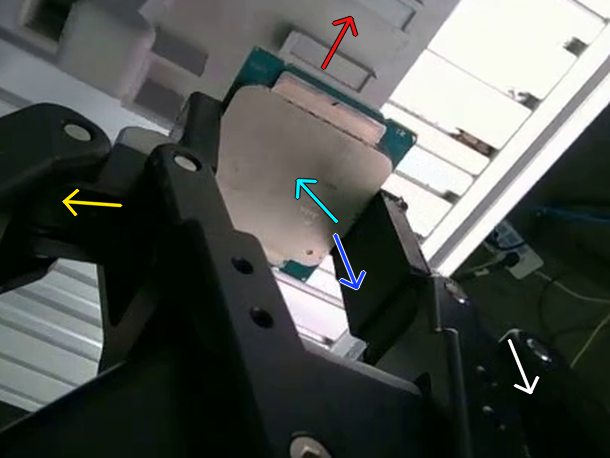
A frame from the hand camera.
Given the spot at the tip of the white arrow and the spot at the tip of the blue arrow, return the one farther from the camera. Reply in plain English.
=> The spot at the tip of the blue arrow, by depth.
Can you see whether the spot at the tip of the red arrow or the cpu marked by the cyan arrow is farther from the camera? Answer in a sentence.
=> It's the spot at the tip of the red arrow.
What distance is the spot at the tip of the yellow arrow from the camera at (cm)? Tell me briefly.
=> 9.9 cm.
